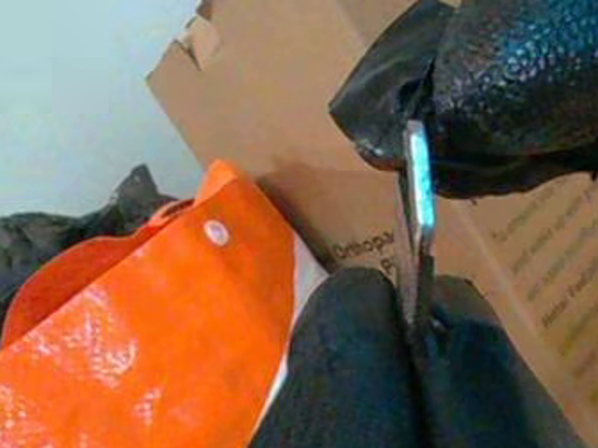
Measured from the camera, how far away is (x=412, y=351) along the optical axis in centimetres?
7.7

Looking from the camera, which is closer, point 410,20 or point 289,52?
point 410,20

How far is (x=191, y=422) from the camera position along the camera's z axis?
26.2cm

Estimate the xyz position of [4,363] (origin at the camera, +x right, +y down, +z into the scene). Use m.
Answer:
(-0.098, 0.047, 0.245)

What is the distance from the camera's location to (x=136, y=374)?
261mm

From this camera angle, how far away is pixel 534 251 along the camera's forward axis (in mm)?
324

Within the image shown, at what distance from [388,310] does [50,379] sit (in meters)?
0.195

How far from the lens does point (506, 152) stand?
0.238 ft

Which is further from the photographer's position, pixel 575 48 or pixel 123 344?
pixel 123 344

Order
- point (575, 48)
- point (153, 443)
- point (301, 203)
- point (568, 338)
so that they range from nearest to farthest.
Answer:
point (575, 48) < point (153, 443) < point (568, 338) < point (301, 203)

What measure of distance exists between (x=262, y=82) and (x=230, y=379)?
15.2cm

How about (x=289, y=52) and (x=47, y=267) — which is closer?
(x=289, y=52)

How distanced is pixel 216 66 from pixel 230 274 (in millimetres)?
131

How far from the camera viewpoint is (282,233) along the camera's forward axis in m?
0.339

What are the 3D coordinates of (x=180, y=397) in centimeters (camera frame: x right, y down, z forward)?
(-4.3, 6.3, 26.4)

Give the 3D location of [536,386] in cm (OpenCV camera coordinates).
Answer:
(2.4, 1.6, 7.1)

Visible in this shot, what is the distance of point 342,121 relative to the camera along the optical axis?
0.087m

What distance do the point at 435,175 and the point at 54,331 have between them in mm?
208

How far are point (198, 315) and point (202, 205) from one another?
0.160ft

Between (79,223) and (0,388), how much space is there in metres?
0.355

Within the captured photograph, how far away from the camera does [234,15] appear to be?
348 mm

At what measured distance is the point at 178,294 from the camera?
11.04 inches

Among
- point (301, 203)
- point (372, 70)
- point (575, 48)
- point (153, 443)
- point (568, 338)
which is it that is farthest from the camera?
point (301, 203)
